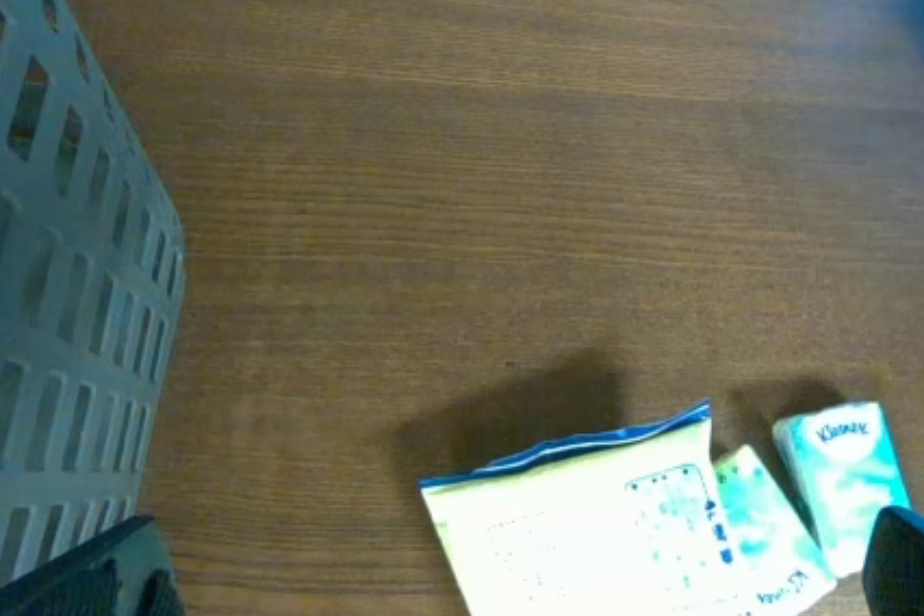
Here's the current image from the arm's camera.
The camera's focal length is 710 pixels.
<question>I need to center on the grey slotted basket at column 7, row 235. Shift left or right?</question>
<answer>I'd say left.</answer>
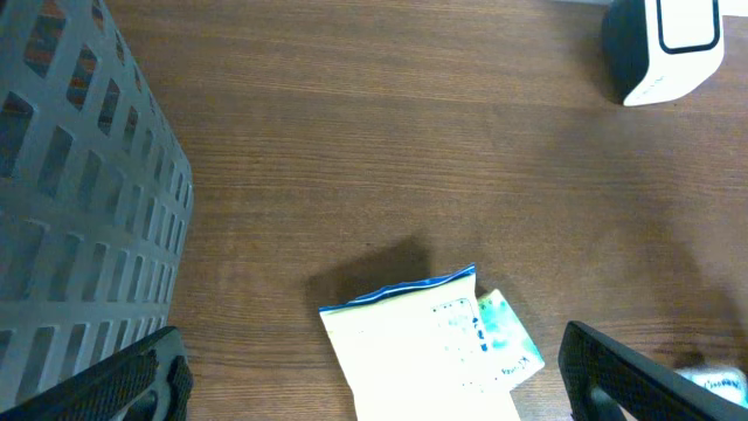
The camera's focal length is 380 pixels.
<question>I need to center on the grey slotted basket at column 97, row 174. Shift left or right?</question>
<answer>I'd say left.</answer>
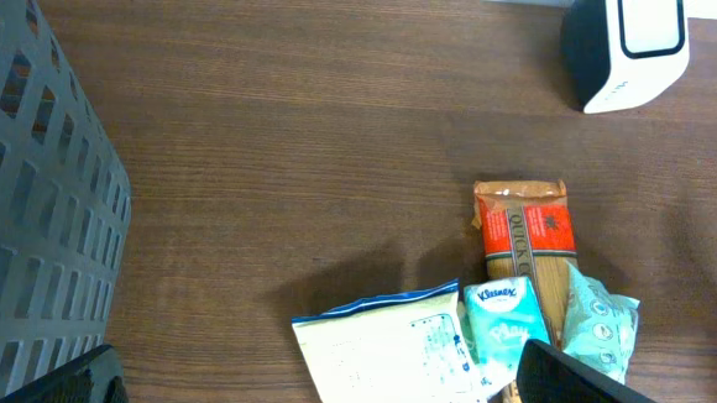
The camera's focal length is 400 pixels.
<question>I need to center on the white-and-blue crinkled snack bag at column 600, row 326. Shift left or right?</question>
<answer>I'd say right.</answer>
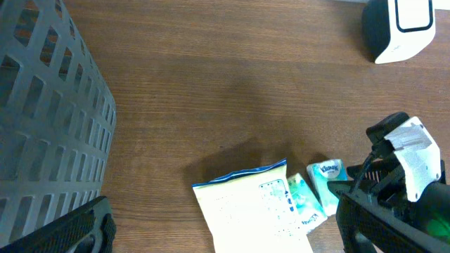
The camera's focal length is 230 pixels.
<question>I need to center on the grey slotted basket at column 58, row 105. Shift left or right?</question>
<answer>I'd say left.</answer>
